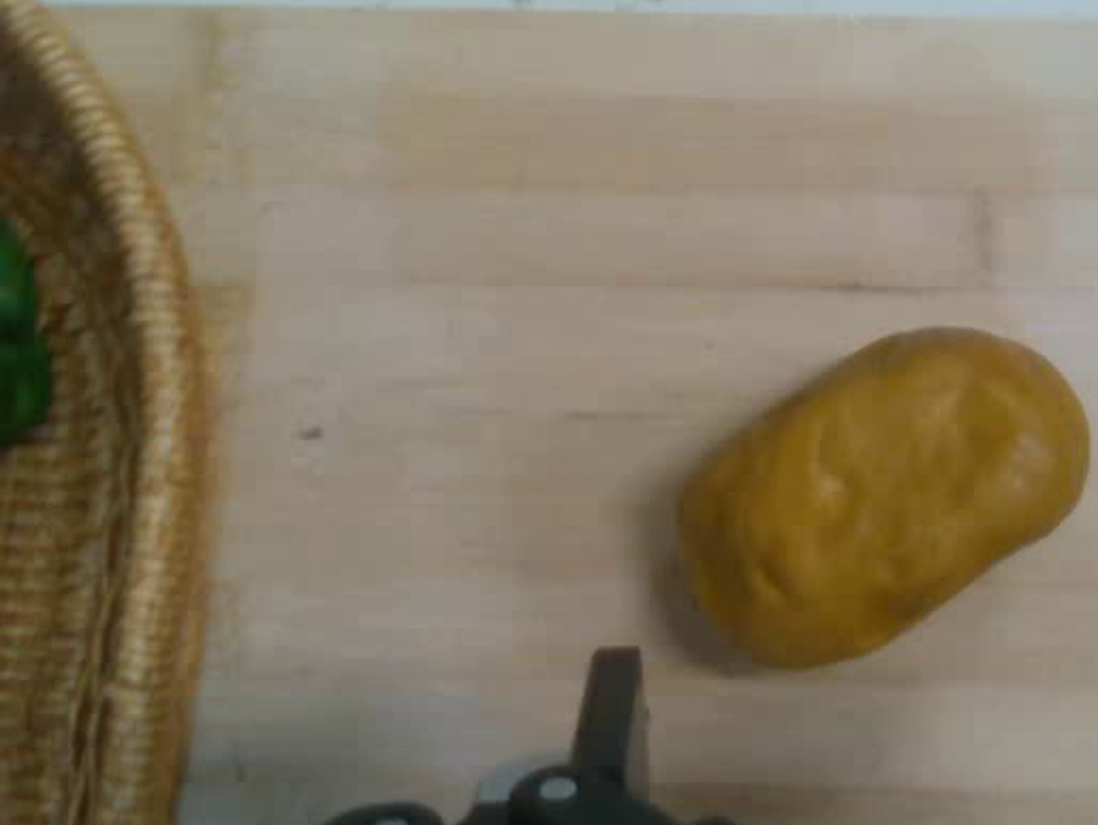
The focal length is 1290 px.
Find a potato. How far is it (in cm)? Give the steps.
Pixel: (887, 490)
Opposite edges: (702, 612), (1055, 368)
Span in the image = sqrt((1055 - 702)^2 + (612 - 368)^2) = 429 px
Real span ≈ 9.0 cm
Depth = focal length * real span / span in the image = 1290 * 9.0 / 429 = 27.1 cm
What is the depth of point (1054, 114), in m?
0.31
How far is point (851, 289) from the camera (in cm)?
30.8
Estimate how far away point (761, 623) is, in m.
0.26
